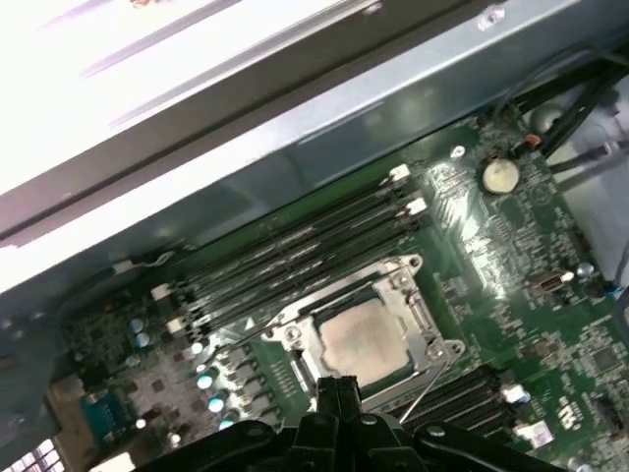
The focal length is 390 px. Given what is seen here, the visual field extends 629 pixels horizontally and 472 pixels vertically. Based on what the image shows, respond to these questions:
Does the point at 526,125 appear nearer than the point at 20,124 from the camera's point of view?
Yes

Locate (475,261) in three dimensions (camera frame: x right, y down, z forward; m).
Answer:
(0.095, 0.012, 0.227)

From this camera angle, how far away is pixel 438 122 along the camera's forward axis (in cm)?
21.2

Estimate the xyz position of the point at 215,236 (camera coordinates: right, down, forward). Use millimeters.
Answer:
(-54, -2, 220)

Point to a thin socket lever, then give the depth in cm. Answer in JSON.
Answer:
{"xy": [410, 410], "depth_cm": 22.4}

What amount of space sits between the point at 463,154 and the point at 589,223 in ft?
0.30

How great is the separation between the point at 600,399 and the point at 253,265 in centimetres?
21.6

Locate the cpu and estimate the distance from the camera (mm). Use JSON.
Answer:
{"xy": [364, 339], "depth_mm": 220}

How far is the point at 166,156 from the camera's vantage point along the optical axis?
0.08m

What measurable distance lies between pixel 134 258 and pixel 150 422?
0.354 ft

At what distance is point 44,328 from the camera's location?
187 millimetres

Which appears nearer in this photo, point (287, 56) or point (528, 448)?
point (287, 56)

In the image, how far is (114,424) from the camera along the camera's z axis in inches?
8.94

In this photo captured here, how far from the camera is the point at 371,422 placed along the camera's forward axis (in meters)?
0.11

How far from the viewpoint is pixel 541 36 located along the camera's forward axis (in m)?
0.14

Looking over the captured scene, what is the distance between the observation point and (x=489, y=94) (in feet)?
0.68

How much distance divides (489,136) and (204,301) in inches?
7.62

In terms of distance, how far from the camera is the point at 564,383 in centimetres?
22.5

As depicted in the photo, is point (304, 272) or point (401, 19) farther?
point (304, 272)
